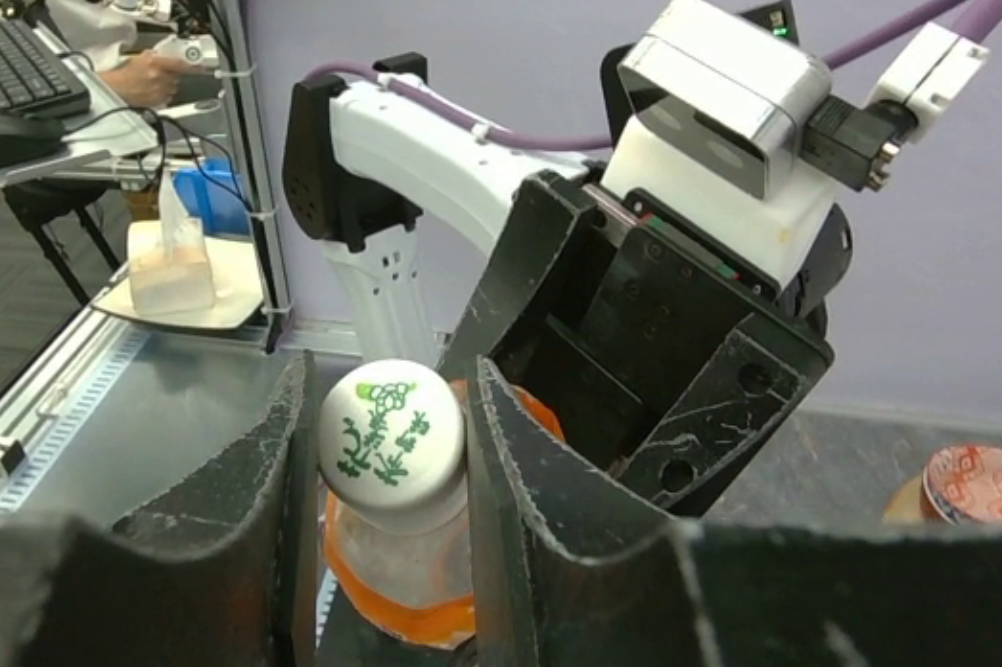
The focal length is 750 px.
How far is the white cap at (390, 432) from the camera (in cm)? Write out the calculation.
Real span ~ 3.0 cm
Edges: (388, 360), (395, 533)
Apparent span = sqrt((395 - 388)**2 + (533 - 360)**2) = 173 px
Distance = focal length * real span / apparent span = 750 * 3.0 / 173 = 13.0 cm
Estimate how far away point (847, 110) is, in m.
0.16
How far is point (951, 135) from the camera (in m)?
0.70
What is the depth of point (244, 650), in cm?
5.6
